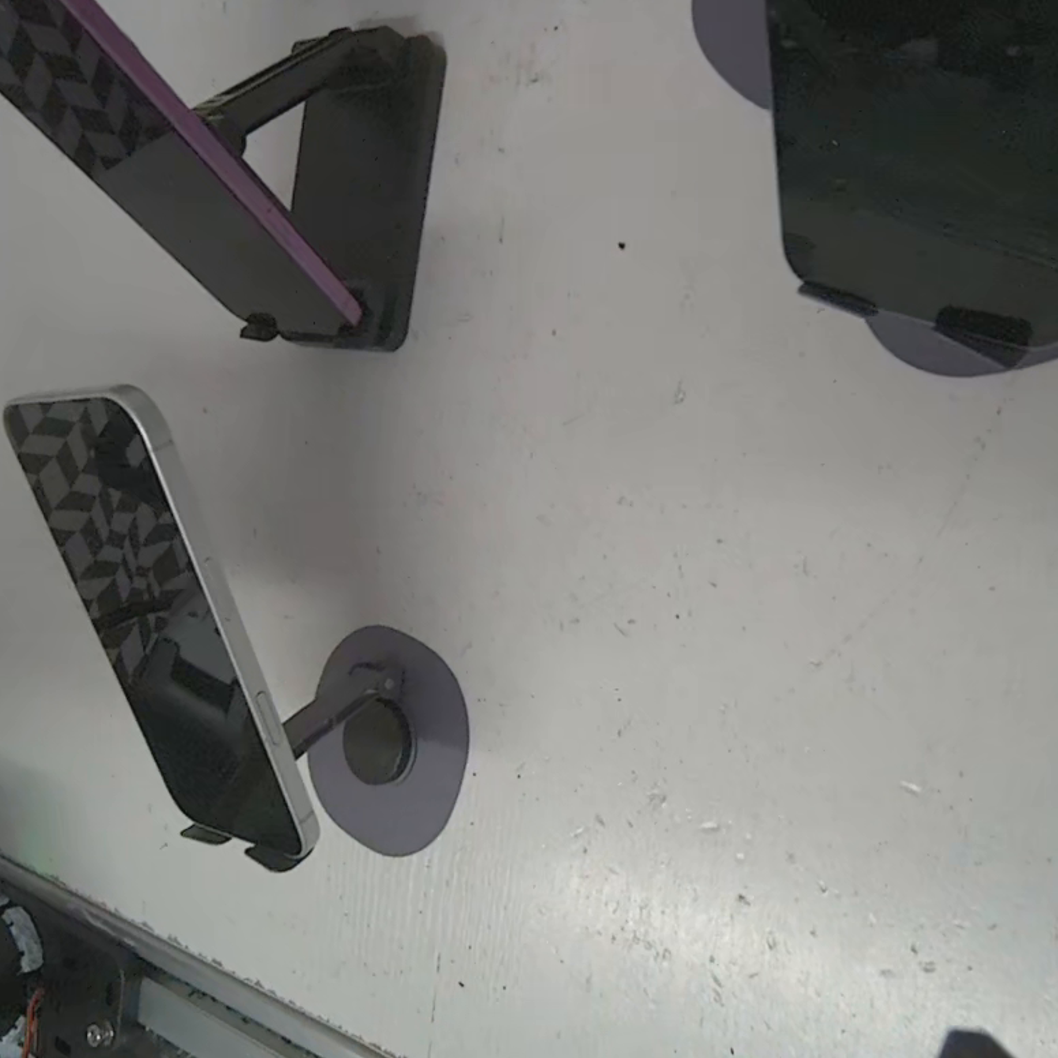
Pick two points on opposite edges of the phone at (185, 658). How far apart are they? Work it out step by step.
Physical span: about 15.2 cm
Edge pixels: (71, 394), (277, 868)
Span in the image = sqrt((277 - 71)^2 + (868 - 394)^2) = 517 px
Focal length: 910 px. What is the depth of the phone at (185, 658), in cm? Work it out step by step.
Distance = focal length * physical span / span in the image = 910 * 15.2 / 517 = 26.8 cm
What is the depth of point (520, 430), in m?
0.335
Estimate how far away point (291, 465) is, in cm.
40.0
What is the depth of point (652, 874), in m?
0.303
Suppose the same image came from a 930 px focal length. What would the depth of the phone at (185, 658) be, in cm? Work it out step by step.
Distance = focal length * physical span / span in the image = 930 * 15.2 / 517 = 27.3 cm
